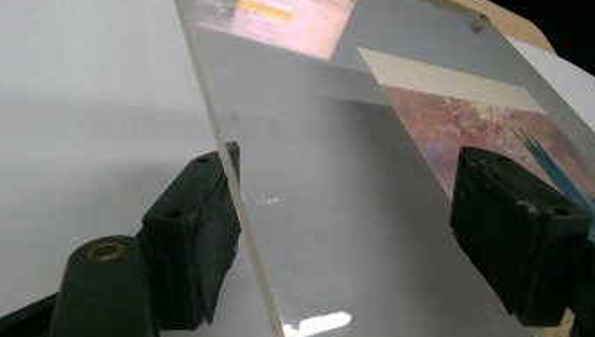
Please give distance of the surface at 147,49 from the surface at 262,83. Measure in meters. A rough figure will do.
0.04 meters.
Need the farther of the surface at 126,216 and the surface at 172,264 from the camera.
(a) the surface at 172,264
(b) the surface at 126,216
b
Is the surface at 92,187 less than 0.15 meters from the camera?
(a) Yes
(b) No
a
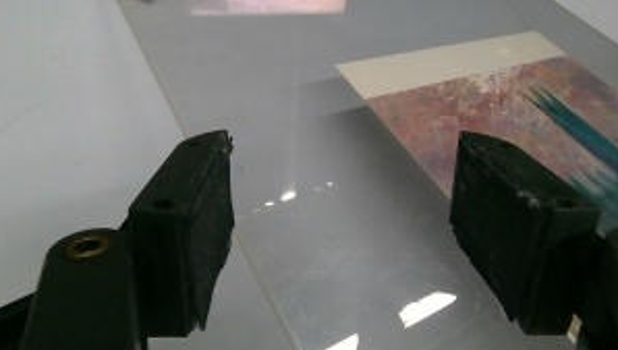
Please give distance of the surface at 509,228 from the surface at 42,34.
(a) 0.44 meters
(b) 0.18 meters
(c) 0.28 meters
b
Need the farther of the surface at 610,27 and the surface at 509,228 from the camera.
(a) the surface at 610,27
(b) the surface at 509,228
a
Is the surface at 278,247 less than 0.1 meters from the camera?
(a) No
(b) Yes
a
